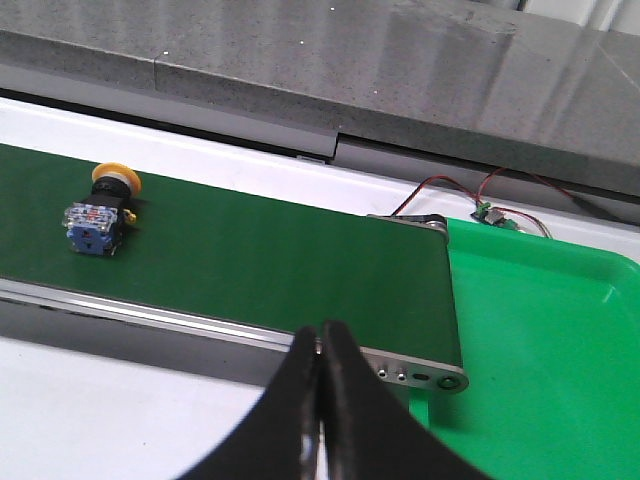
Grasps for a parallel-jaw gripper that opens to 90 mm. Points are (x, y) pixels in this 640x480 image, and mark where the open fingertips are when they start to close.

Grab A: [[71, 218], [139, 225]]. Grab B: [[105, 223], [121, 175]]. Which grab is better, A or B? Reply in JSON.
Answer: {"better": "A", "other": "finger_hits_object"}

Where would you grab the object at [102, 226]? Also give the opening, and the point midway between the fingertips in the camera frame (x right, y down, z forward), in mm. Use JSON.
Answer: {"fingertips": [[58, 206], [160, 222]], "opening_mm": 79, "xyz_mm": [-164, -11, 392]}

